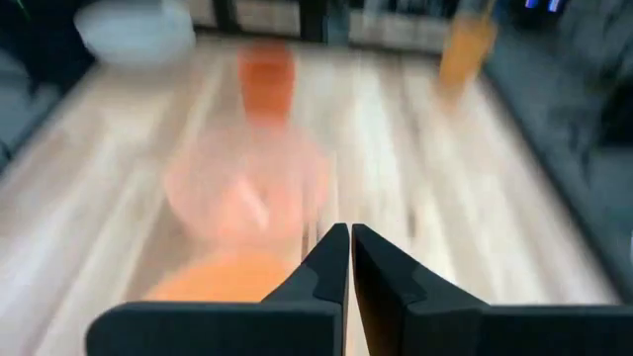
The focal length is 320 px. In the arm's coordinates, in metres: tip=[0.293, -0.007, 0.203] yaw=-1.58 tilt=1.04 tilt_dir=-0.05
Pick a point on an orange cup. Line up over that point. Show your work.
Orange cup: at (267, 63)
Spot straight below the gripper: below the picture
Offset right in the picture ≈ -0.066 m
Offset up in the picture ≈ 0.317 m
Picture right, in the arm's axes = (cos(yaw), sin(yaw)) = (cos(-1.58), sin(-1.58)) = (-0.009, -1.000)
Picture up, in the arm's axes = (-sin(yaw), cos(yaw)) = (1.000, -0.009)
Move = offset right * picture right + offset up * picture up = -0.066 * (-0.009, -1.000) + 0.317 * (1.000, -0.009) = (0.318, 0.063) m
Target = tip + move = (0.293, -0.007) + (0.318, 0.063) = (0.611, 0.056) m
Distance to move = sqrt(0.318^2 + 0.063^2) = 0.324 m
Lined up already (within 0.02 m)? 0.324 >= 0.02, so no
